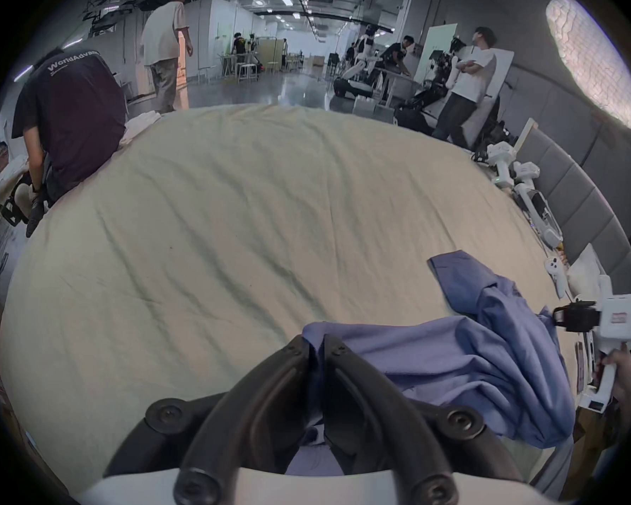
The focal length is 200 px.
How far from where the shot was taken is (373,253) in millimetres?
249

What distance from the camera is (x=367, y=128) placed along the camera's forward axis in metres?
0.555

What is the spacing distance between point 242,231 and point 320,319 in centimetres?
14.2

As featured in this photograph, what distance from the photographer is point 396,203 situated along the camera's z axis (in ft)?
1.053

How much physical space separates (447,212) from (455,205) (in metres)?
0.057

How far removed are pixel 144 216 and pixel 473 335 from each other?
18.44 inches

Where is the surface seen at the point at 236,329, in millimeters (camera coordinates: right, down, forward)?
(-75, 73, 172)

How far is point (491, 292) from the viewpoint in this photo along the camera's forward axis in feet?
0.602

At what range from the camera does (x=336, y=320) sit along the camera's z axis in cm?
19.2

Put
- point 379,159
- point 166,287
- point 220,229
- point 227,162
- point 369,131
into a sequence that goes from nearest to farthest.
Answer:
1. point 166,287
2. point 220,229
3. point 227,162
4. point 379,159
5. point 369,131

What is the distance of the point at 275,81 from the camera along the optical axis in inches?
135.31

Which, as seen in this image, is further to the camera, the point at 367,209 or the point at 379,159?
the point at 379,159

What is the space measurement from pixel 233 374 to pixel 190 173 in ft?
1.090

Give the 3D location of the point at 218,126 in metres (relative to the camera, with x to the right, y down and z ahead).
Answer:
(-0.270, -0.345, 0.441)

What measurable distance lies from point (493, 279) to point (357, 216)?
217mm

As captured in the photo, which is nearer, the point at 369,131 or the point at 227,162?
the point at 227,162

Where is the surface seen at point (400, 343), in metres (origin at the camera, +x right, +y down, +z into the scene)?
(0.079, 0.086, 0.165)

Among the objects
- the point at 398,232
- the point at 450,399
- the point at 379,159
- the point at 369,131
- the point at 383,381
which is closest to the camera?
the point at 383,381

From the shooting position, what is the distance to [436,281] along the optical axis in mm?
237

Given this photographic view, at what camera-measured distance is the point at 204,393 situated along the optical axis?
131 millimetres

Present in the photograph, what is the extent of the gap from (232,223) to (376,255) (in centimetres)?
19.0

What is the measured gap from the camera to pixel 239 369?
0.495 feet

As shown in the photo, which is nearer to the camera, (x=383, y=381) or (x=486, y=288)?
(x=383, y=381)
